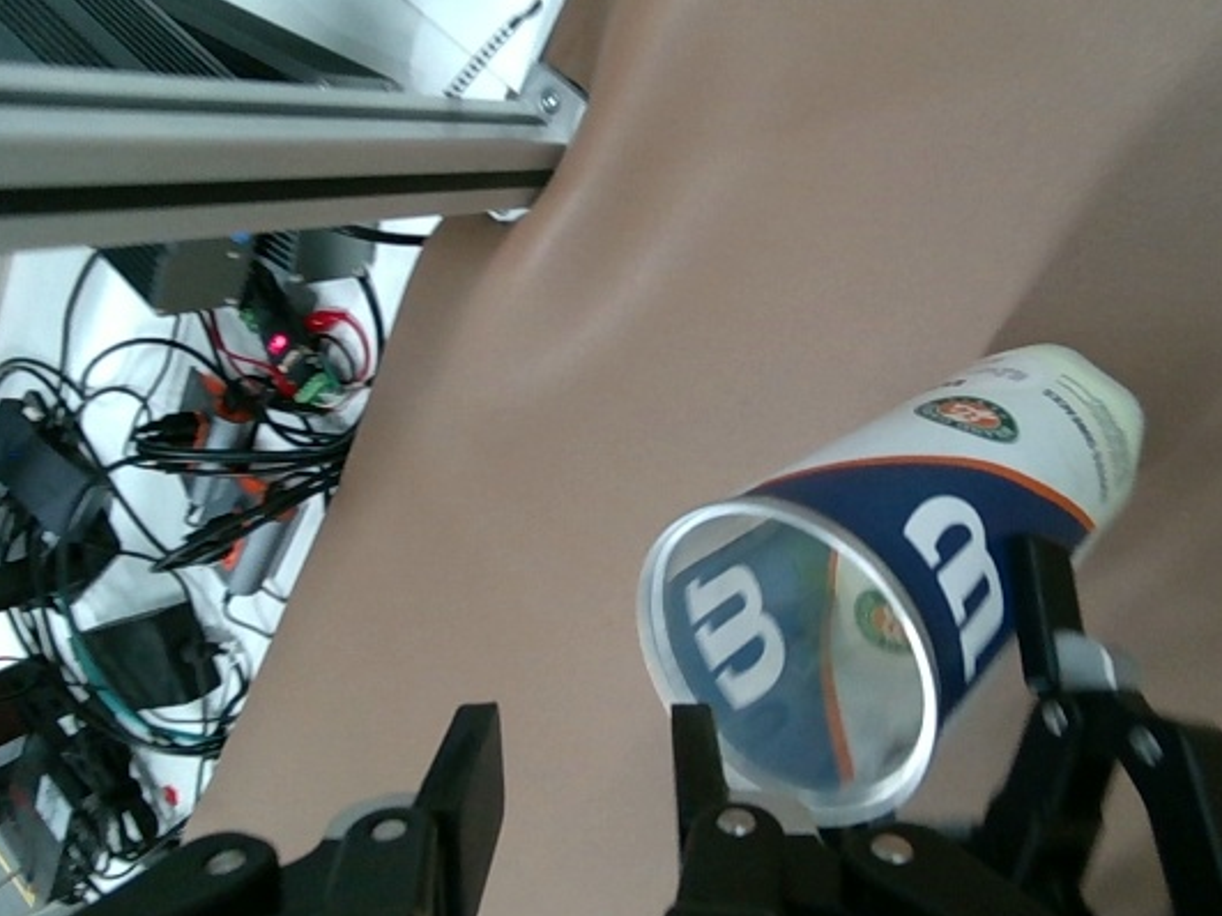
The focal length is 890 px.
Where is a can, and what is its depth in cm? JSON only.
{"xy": [831, 606], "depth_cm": 25.0}
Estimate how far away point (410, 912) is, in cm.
9.3
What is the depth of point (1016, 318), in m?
0.351
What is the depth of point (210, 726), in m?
0.806
